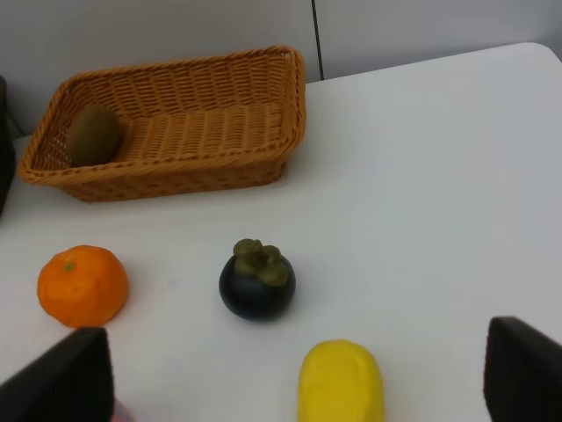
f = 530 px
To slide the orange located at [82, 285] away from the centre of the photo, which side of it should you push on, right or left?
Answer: right
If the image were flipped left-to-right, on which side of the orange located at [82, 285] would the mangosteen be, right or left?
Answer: left
